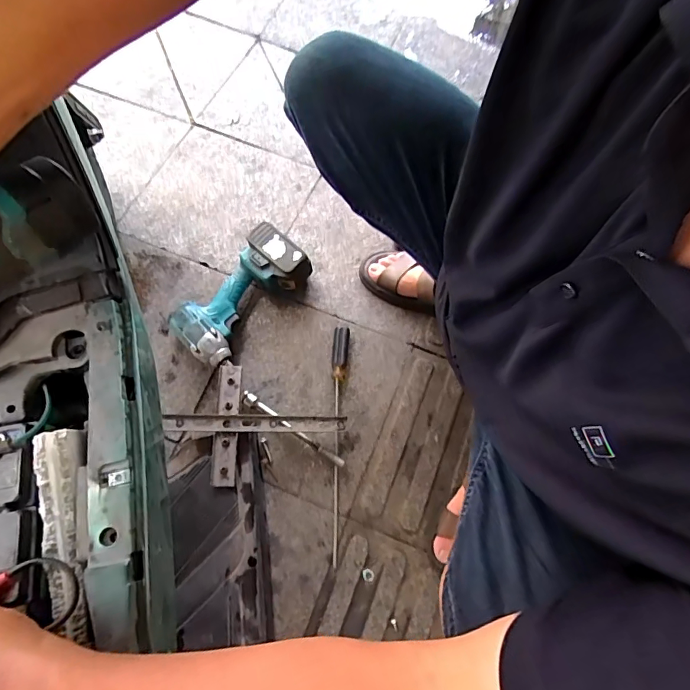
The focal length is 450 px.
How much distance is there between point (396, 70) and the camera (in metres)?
0.470

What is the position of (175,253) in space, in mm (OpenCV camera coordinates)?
(-313, -170, 831)

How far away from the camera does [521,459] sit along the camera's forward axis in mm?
333

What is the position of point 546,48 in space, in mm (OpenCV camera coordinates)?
(96, -141, 214)

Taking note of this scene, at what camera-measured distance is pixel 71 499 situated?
1.285ft

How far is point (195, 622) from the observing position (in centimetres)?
64.2

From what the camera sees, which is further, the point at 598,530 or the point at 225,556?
the point at 225,556

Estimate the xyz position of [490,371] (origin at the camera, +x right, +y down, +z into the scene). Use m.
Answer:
(0.118, 0.021, 0.365)

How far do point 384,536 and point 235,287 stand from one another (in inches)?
18.50

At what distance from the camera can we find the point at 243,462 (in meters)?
0.690

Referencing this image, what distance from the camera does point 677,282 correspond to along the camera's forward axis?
18.1 centimetres

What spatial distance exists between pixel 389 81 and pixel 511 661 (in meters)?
0.495

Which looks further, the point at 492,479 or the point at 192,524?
the point at 192,524

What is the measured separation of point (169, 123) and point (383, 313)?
0.621m

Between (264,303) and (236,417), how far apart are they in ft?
0.722

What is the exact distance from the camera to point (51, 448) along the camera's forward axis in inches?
15.54

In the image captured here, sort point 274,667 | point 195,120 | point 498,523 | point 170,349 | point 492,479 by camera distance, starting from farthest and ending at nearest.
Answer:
point 195,120, point 170,349, point 492,479, point 498,523, point 274,667

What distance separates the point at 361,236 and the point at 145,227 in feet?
1.344

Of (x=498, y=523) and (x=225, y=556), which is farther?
(x=225, y=556)

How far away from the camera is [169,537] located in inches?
25.87

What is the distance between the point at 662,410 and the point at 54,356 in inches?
19.02

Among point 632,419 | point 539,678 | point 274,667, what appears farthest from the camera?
point 274,667

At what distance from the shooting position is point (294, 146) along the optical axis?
951 millimetres
